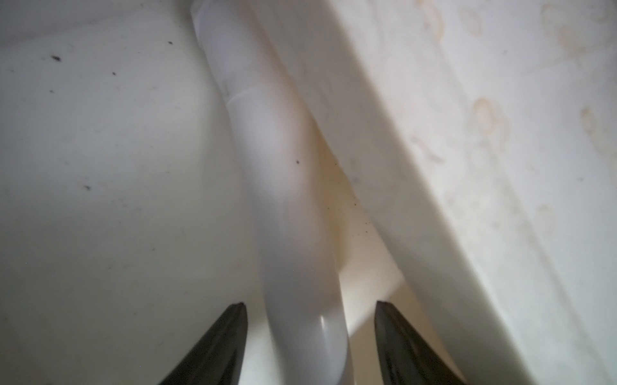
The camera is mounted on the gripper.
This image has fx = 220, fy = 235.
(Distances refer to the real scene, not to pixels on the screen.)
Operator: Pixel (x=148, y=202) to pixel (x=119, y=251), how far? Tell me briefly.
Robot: Just about 2.3 centimetres.
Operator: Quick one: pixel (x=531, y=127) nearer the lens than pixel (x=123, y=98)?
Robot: yes
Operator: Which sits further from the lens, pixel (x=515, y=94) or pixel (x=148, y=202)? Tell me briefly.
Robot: Looks like pixel (x=148, y=202).
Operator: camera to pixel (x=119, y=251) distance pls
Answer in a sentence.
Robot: Its depth is about 9.5 centimetres.
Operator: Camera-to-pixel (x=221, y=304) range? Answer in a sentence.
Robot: Pixel (x=221, y=304) sits about 10.8 centimetres away.
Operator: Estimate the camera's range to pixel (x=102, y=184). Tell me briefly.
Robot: Maybe 9.2 centimetres.
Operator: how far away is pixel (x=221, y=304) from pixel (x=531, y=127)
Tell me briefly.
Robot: Around 13.3 centimetres.
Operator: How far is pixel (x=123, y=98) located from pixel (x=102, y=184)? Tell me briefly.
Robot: Straight line: 3.6 centimetres.
